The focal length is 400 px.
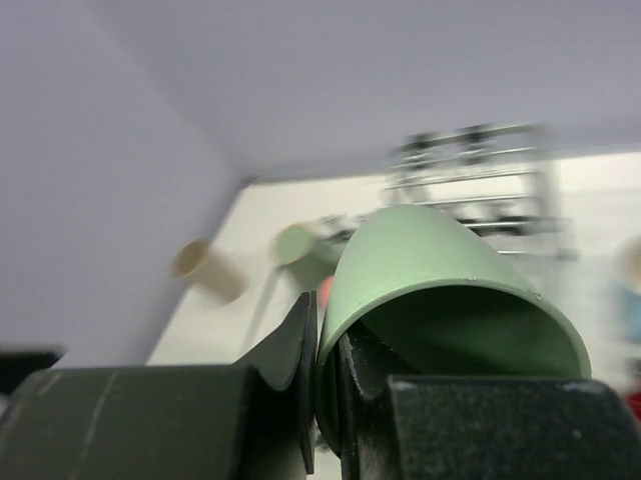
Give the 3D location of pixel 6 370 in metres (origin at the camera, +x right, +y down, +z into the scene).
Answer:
(-0.272, 0.105, 0.329)

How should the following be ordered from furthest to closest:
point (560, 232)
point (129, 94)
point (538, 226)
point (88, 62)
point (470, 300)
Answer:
1. point (129, 94)
2. point (88, 62)
3. point (560, 232)
4. point (538, 226)
5. point (470, 300)

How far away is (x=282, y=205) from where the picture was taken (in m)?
0.93

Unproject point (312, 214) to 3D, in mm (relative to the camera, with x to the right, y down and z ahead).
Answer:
(-34, -69, 855)

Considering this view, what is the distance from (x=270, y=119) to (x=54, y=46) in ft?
1.33

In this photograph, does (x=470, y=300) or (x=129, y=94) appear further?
(x=129, y=94)

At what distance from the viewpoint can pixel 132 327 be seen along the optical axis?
0.81 m

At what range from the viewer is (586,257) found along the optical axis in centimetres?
52.2

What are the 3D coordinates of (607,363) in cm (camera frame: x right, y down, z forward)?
(31.7, 13.4, 44.3)

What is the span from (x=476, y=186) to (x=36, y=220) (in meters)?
0.76

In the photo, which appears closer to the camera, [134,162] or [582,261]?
[582,261]

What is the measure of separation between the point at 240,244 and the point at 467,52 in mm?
603

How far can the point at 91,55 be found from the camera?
0.72m

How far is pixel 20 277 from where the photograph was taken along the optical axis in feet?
2.15

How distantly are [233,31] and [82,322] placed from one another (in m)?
0.61

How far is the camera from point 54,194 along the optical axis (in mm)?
687

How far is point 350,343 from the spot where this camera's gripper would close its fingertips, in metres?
0.06

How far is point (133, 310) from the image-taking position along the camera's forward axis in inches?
31.97

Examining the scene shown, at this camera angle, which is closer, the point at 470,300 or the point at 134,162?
the point at 470,300

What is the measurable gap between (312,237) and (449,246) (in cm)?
45.4

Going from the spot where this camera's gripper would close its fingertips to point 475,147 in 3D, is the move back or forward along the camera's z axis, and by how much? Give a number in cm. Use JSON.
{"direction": "forward", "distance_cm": 25.4}

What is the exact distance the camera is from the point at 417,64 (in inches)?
24.63

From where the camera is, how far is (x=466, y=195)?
68.2 cm

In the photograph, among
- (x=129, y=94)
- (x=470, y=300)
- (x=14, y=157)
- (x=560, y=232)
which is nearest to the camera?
(x=470, y=300)

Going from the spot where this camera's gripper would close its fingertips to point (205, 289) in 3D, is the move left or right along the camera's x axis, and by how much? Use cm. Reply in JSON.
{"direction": "left", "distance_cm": 23.7}

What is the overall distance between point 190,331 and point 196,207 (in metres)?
0.28

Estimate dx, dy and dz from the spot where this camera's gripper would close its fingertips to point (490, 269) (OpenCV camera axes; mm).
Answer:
(45, -12, -44)
